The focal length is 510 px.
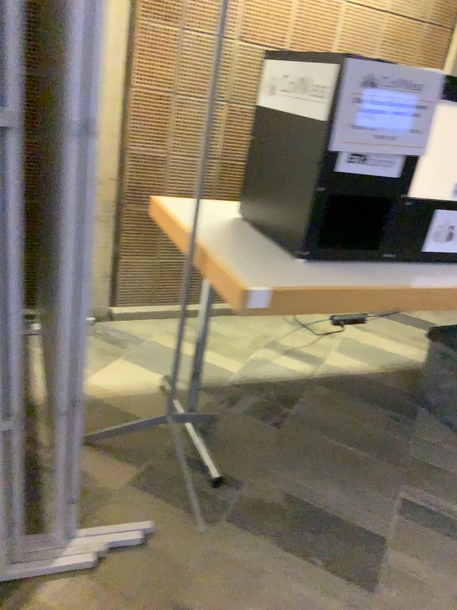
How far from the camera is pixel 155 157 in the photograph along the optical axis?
2.30 m

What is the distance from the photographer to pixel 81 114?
87cm

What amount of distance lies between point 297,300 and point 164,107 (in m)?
1.37

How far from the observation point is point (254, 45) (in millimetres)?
2244

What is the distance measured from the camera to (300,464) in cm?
175

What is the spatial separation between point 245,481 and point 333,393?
0.72m

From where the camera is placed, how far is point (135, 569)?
1.28 m

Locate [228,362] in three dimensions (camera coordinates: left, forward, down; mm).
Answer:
(-4, 2295, 288)

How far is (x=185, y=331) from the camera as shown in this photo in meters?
2.39

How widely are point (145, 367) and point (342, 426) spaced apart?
2.75ft

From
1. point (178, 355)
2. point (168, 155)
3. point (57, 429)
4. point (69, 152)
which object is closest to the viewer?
point (69, 152)

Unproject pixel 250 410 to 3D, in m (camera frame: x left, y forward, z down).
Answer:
(-0.09, 2.00, 0.44)

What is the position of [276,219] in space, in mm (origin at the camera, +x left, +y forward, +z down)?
(-138, 1448, -225)

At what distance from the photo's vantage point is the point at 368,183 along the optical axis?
1372 mm

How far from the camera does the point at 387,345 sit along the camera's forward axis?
107 inches

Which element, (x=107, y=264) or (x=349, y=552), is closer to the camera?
(x=349, y=552)

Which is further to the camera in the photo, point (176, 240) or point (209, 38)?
point (209, 38)

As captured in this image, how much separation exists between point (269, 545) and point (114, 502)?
45cm

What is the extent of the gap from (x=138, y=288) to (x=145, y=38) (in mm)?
1107

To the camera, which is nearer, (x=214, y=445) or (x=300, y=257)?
(x=300, y=257)

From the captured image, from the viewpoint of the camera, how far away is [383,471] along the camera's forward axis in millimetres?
1784

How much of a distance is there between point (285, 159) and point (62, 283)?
2.24 ft

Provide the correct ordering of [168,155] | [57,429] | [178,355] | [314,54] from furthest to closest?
[168,155]
[178,355]
[314,54]
[57,429]
